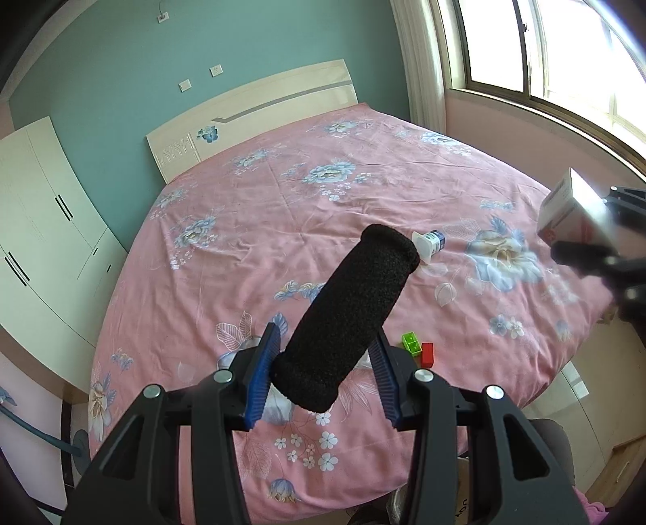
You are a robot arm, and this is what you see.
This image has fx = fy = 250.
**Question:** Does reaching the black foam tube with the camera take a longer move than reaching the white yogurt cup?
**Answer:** no

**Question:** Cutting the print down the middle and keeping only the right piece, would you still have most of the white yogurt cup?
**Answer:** yes

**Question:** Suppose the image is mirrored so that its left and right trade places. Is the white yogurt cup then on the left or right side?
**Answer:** left

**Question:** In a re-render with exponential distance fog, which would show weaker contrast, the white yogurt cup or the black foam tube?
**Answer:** the white yogurt cup

